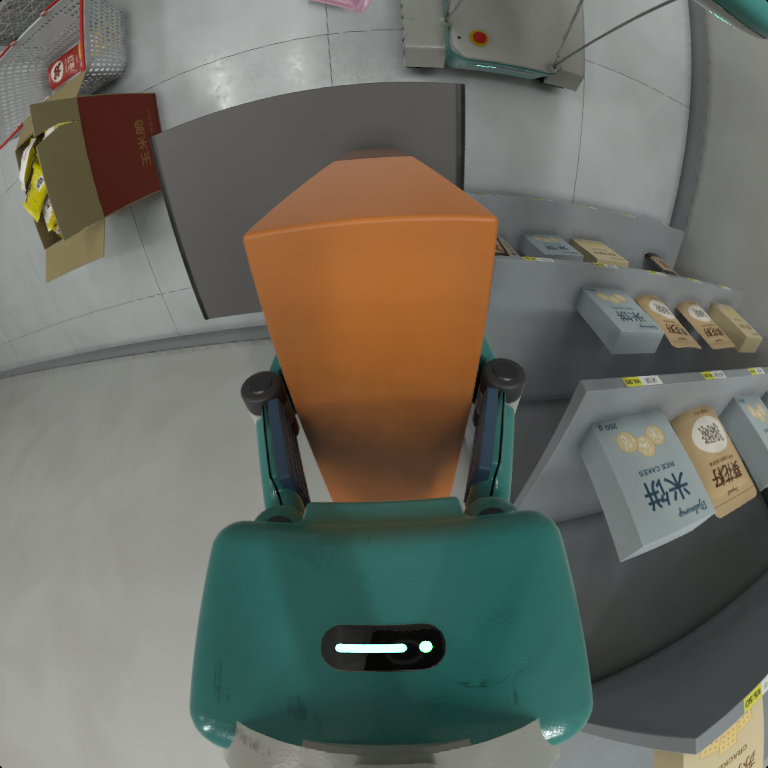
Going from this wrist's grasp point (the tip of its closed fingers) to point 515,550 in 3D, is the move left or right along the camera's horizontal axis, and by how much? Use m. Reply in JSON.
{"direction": "right", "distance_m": 0.024}

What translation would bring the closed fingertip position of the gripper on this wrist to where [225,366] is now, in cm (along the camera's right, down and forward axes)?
(-56.9, -4.6, 94.4)

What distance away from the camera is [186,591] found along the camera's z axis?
1.727 feet

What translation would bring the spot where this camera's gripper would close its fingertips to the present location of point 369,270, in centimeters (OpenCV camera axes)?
(-0.2, -0.7, -6.9)

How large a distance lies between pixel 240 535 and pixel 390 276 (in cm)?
6.1

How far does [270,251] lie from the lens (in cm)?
6.2

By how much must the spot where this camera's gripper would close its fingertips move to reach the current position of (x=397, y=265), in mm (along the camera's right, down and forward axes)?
(4, -8, -70)

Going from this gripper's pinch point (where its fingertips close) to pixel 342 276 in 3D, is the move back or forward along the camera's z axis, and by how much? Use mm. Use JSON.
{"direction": "back", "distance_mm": 68}

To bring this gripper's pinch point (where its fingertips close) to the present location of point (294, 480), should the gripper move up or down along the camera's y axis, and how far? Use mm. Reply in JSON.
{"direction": "down", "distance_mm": 42}

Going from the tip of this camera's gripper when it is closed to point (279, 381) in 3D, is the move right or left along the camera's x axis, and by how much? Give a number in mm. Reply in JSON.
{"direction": "left", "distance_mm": 33}

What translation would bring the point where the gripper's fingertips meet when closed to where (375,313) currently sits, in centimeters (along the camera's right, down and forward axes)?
(-0.1, 0.1, -6.1)

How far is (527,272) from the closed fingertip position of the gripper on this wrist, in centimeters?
57.8

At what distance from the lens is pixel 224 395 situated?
97.1cm

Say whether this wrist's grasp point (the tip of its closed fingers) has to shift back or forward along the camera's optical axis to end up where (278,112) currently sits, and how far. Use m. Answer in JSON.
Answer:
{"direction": "forward", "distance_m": 0.134}

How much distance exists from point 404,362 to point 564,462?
1.423 feet

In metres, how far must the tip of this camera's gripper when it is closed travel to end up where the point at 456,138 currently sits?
0.33

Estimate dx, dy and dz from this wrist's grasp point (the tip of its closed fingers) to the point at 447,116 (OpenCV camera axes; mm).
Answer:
(74, -290, 146)

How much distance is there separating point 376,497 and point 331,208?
0.12 m

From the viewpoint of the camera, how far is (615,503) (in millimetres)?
291

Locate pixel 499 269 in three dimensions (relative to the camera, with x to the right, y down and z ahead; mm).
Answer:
(227, -225, 587)
